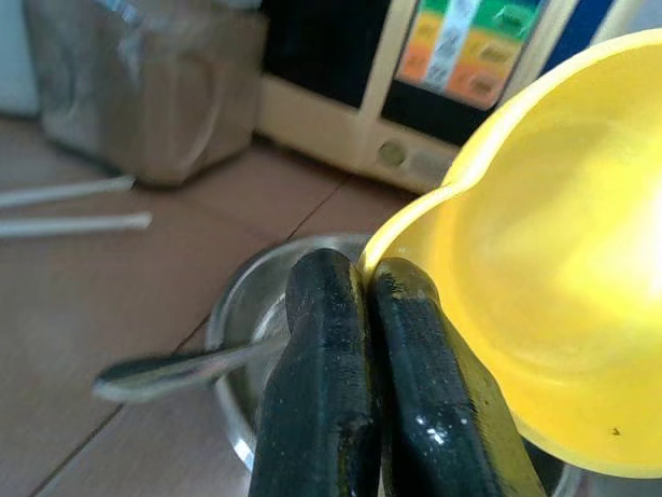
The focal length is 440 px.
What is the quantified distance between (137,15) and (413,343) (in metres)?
0.231

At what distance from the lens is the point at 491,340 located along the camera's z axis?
146mm

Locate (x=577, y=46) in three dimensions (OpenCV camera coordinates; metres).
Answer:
(0.145, -0.118, 0.251)

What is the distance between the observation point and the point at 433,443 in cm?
5.6

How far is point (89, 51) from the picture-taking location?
236 mm

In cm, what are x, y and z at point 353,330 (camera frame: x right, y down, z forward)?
(0.4, 1.3, 6.8)

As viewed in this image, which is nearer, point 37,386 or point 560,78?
point 560,78

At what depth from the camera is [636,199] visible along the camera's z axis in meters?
0.147

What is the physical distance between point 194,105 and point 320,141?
104mm

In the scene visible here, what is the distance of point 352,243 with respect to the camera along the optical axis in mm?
237

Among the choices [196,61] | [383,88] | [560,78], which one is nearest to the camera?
[560,78]

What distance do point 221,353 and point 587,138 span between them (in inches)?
6.01

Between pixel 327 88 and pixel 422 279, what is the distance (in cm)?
25.8

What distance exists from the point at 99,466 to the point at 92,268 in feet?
0.347

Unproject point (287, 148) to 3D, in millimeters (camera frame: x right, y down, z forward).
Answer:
(-36, -83, 359)

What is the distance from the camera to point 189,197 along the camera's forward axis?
0.959 ft

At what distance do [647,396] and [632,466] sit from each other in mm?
29

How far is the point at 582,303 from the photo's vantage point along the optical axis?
0.153 metres

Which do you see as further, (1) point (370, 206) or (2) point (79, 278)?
(1) point (370, 206)

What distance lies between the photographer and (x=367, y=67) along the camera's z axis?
294 mm

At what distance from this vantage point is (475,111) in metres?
0.286

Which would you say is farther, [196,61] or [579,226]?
[196,61]

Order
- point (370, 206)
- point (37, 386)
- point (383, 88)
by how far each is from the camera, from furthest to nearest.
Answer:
1. point (370, 206)
2. point (383, 88)
3. point (37, 386)
